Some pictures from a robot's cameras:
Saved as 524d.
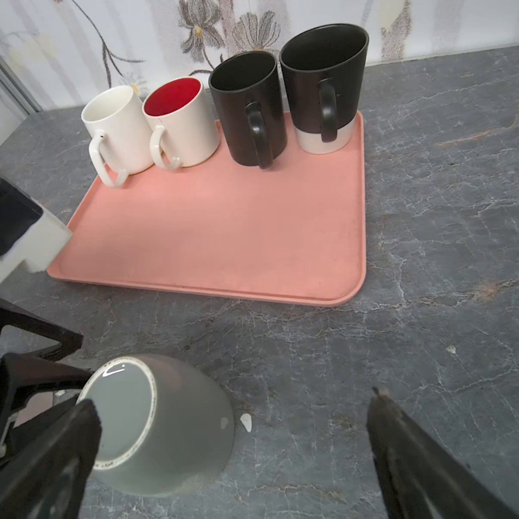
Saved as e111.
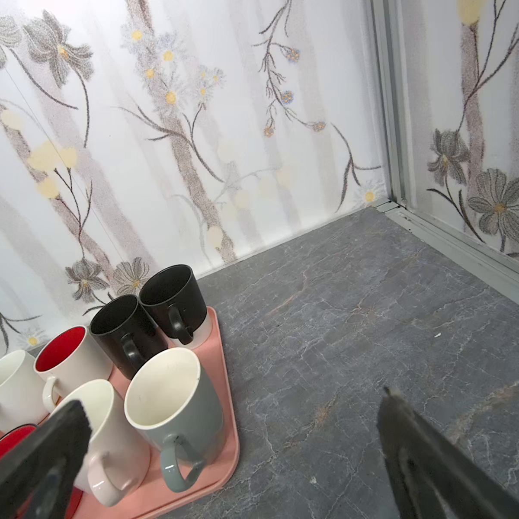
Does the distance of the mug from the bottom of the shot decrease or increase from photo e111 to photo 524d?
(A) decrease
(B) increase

B

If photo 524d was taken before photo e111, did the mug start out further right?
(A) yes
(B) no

A

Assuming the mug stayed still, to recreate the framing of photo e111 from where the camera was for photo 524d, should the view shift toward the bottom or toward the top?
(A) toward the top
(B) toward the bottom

A

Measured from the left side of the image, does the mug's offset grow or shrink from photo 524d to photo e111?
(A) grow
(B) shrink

B

